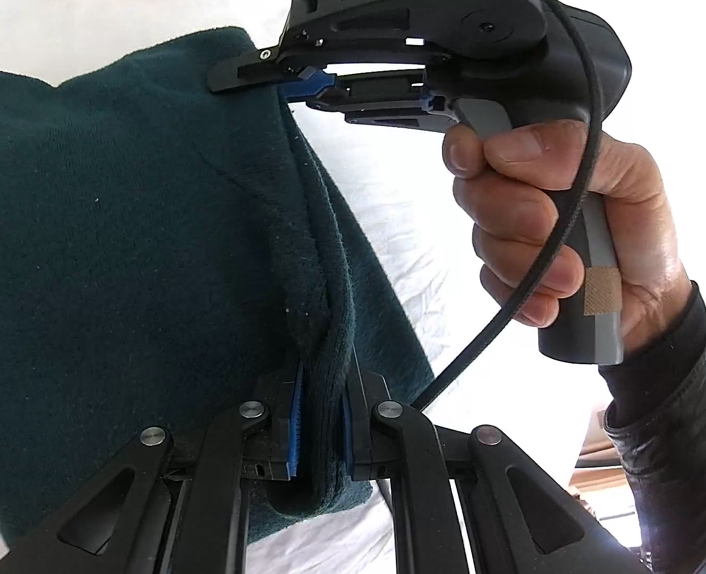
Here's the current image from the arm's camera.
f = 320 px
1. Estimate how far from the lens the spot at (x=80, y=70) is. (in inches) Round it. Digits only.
7
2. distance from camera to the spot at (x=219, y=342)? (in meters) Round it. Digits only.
0.13
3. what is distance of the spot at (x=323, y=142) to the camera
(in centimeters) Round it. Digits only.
26
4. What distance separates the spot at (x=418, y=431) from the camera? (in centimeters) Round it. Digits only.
8
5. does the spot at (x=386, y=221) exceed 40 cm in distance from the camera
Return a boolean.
false
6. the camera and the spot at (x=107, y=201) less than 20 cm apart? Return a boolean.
true
